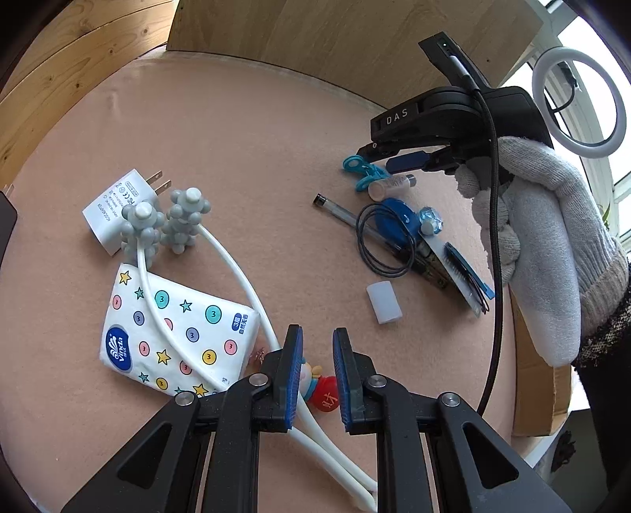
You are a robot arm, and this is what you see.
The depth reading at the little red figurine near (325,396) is 123 mm.
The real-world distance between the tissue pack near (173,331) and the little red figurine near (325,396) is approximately 87 mm.
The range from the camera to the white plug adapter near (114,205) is 103 mm.
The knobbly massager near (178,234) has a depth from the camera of 118 mm.
